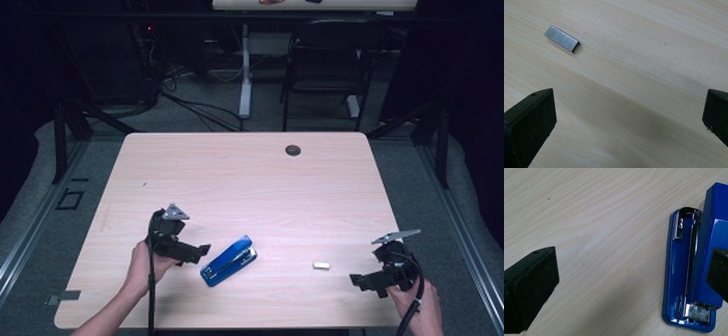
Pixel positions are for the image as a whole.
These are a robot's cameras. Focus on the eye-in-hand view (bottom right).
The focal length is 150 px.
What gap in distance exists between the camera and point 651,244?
17.5 cm

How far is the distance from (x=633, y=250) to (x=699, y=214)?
82mm

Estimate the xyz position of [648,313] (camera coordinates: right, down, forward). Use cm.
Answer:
(3.2, 6.1, 14.9)

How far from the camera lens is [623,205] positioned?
0.632 ft

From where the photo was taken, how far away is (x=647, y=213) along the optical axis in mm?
190

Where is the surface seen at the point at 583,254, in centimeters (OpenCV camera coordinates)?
(-3.5, 0.3, 16.7)

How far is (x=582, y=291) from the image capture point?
6.04 inches

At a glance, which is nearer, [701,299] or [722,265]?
[722,265]

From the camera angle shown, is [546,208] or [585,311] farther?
[546,208]

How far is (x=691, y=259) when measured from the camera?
0.15m

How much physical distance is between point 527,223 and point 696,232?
187mm

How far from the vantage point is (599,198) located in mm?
194

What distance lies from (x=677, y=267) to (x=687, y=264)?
0.01 m

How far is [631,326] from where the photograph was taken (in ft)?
0.47

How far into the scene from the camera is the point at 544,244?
16.9 cm

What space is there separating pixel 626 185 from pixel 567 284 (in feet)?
0.48

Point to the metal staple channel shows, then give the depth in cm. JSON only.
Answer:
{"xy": [687, 273], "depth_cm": 15.1}

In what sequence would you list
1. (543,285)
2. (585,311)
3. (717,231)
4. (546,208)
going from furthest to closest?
(546,208) > (585,311) > (717,231) > (543,285)
